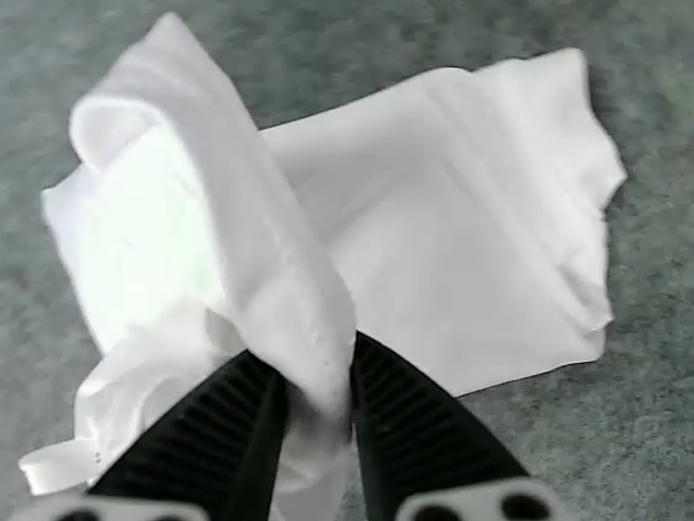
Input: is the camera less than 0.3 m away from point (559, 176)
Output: yes
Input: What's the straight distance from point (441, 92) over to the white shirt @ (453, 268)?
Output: 0.065 m
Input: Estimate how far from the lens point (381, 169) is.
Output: 0.201 m
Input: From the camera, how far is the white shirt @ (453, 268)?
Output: 0.210 m
